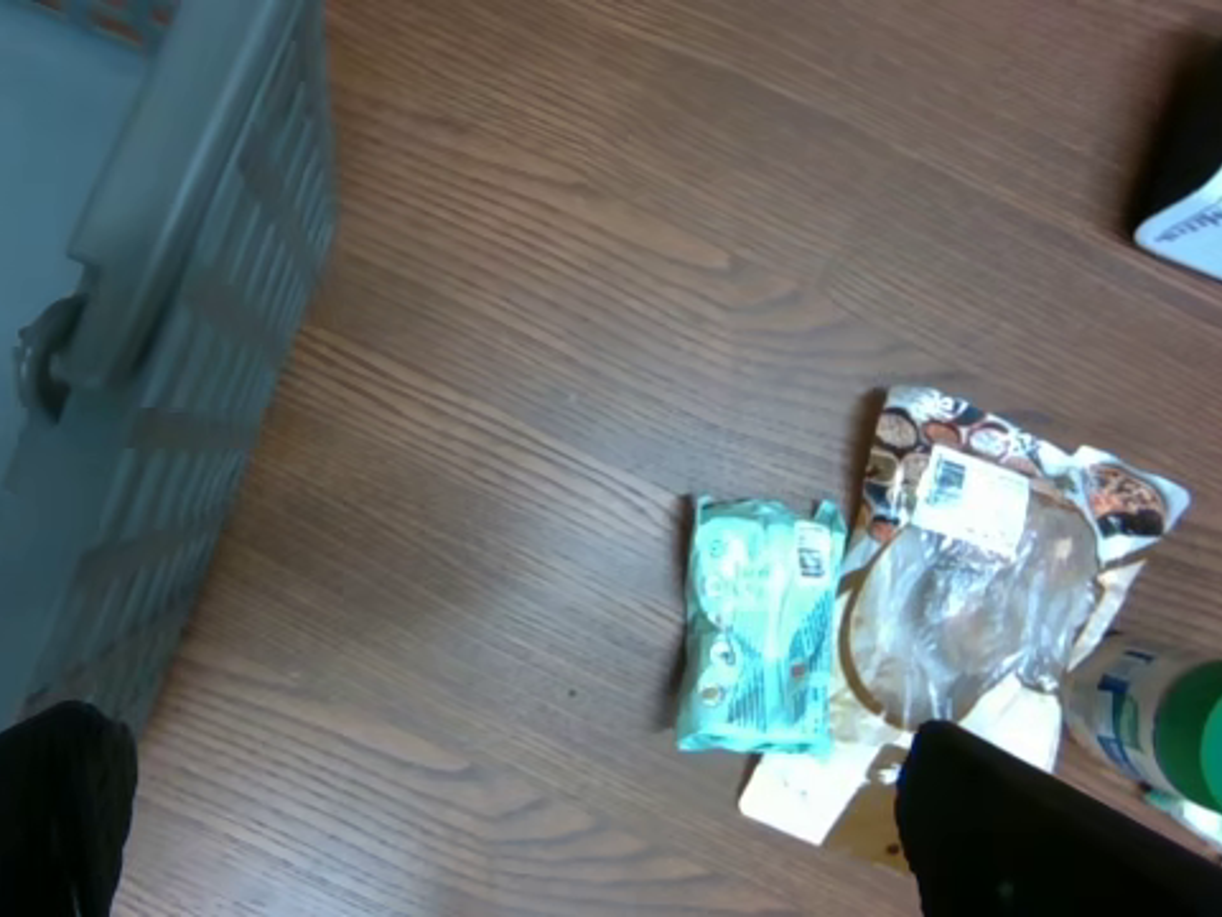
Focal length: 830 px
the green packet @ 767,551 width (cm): 7
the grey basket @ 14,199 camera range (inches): 15
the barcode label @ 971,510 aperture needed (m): 0.05
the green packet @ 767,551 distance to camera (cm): 39
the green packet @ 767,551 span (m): 0.12
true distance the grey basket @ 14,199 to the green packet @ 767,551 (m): 0.39
